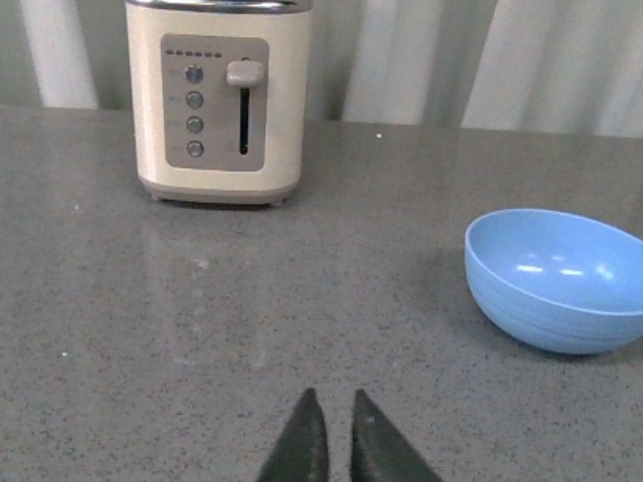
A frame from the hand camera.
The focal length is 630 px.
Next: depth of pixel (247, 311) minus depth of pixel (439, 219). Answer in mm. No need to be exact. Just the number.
-156
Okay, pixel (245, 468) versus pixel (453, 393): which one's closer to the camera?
pixel (245, 468)
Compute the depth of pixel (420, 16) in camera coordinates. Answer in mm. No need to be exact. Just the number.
754
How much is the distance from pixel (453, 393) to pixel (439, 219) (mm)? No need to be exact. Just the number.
245
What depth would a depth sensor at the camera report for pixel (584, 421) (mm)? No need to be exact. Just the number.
360
